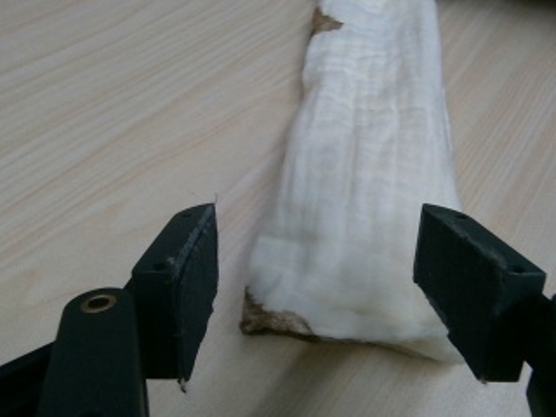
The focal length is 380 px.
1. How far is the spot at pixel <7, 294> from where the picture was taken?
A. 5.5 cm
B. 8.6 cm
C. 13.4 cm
C
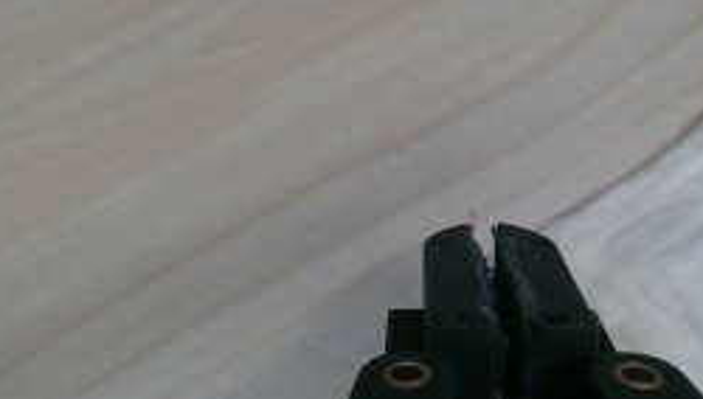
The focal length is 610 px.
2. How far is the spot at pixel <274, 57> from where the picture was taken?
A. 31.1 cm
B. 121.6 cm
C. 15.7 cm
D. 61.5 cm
C
